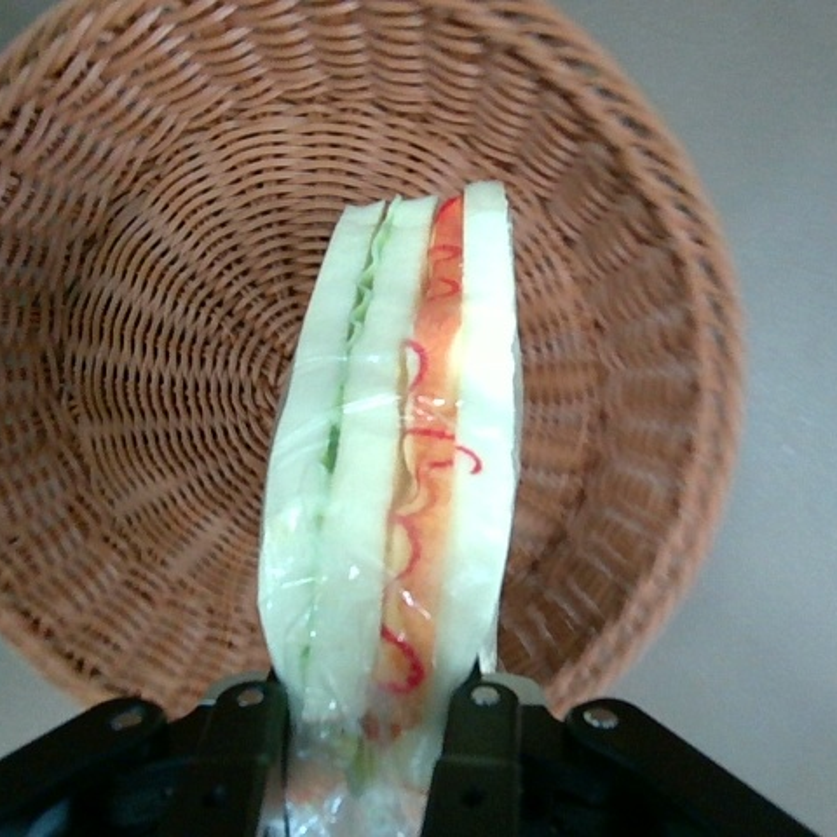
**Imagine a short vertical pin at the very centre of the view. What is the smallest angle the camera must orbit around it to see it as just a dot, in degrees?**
11

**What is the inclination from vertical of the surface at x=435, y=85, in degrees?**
31

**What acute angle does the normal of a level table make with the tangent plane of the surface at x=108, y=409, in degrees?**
84

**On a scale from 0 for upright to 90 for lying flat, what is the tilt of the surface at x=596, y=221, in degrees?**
26

